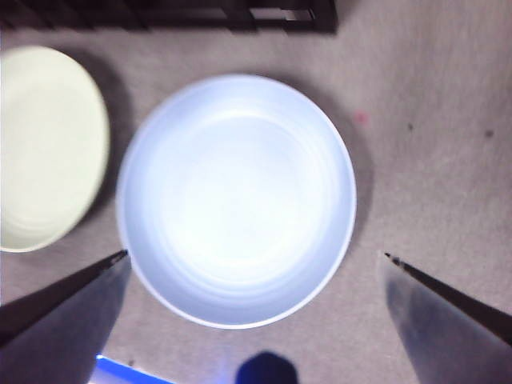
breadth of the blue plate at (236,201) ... 20 cm
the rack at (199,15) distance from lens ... 31 cm
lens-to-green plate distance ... 37 cm
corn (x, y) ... no corn in view
